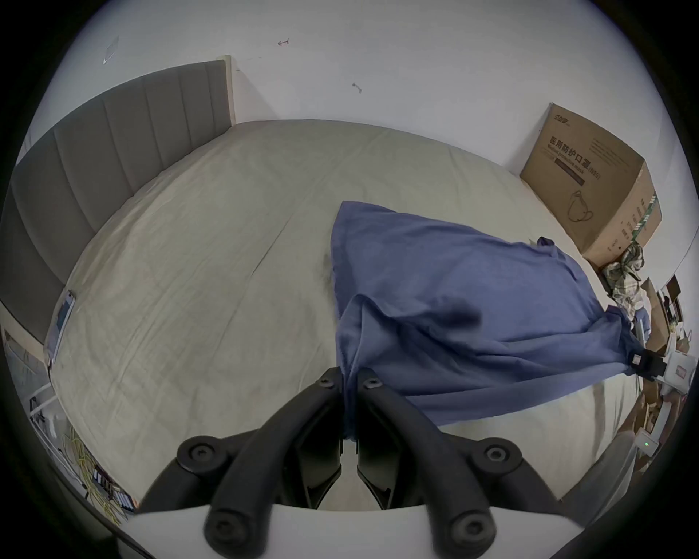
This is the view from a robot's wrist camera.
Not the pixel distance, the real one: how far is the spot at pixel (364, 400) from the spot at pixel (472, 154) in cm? 108.1cm.
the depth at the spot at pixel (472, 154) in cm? 73.9cm.
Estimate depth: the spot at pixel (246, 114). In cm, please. 71.2cm.
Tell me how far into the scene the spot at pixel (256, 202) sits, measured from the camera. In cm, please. 31.2cm.
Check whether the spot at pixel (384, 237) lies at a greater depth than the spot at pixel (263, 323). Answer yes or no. Yes.
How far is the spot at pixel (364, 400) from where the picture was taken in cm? 7.7cm.
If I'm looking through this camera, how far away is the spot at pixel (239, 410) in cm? 14.4cm.
